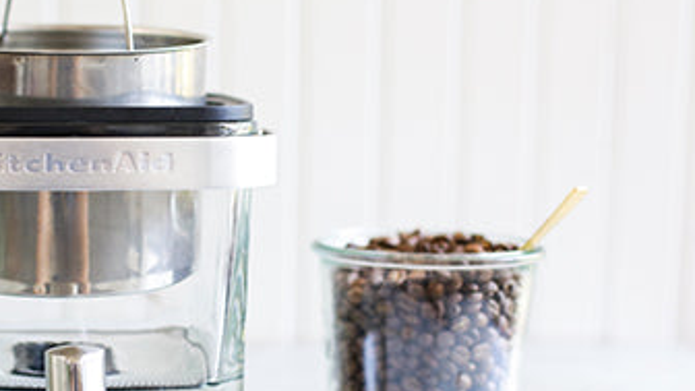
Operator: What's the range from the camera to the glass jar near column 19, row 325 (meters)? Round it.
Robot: approximately 1.03 m
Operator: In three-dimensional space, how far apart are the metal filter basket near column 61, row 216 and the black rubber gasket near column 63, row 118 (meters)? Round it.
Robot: approximately 0.05 m
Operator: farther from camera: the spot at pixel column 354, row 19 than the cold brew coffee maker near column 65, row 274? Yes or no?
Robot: yes
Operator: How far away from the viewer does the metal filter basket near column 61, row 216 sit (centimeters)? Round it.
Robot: approximately 98 cm
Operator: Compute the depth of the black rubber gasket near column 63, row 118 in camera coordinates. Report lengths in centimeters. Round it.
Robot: approximately 97 cm
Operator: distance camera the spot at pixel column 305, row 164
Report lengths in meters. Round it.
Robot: approximately 1.42 m
